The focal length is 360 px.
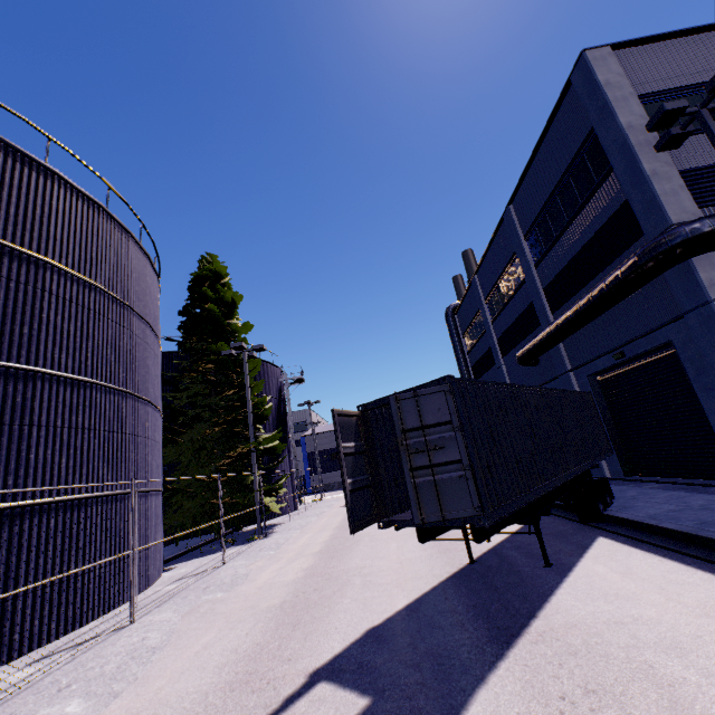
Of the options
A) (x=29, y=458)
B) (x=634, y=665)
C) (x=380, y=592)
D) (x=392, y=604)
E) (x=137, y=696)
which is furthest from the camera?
(x=29, y=458)

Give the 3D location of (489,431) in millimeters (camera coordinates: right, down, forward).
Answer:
(2476, 1390, 6688)

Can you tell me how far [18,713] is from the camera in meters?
5.04

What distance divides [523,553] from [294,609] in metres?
5.30

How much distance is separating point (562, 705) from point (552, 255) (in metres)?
17.8

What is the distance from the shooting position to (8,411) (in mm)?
8047

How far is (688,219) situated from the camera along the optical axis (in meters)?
10.7

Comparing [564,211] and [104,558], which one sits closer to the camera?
[104,558]

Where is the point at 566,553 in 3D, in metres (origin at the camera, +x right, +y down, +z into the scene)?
(4.57, 4.28, 7.80)

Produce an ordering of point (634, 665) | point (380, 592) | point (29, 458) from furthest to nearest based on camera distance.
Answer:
point (29, 458)
point (380, 592)
point (634, 665)

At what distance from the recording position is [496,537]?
33.2 ft

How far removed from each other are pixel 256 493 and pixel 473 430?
15.2m

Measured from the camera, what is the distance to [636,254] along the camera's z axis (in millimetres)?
10727

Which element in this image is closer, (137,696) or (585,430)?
(137,696)

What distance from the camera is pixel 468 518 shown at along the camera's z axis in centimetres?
570

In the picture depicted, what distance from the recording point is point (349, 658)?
5125 mm

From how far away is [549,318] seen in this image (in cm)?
1842

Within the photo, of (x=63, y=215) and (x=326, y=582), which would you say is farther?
(x=63, y=215)

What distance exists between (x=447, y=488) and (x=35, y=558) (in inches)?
357

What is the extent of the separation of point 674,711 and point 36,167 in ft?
53.1

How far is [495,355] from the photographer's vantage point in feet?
87.8

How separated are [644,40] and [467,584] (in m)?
18.7

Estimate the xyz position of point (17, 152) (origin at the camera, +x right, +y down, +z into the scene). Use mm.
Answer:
(-9241, -5569, 9711)
